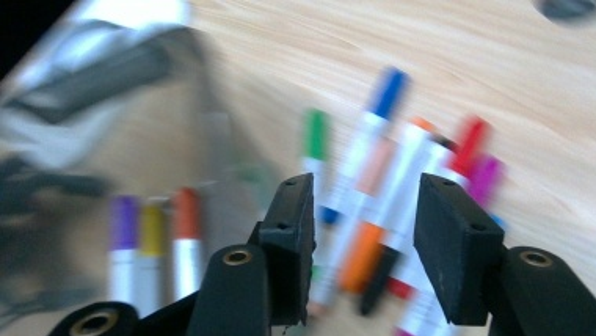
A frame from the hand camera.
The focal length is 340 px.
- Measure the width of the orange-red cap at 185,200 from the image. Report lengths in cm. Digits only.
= 2.1
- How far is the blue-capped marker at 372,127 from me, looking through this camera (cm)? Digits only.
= 26.0
